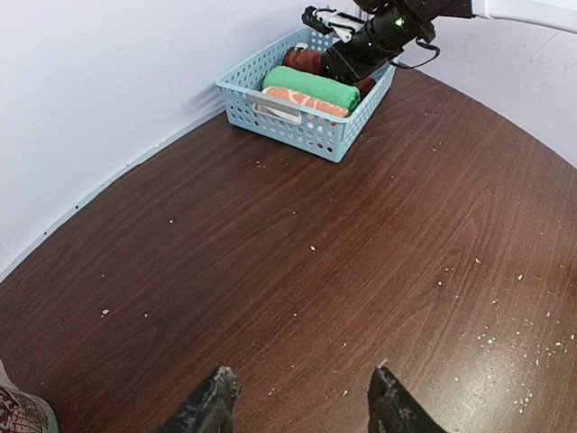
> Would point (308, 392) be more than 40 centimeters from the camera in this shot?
No
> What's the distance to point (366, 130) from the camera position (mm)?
457
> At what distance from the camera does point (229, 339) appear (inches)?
11.1
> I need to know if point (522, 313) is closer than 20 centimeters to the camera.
No
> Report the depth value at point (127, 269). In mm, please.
321
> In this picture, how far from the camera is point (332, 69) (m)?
0.407
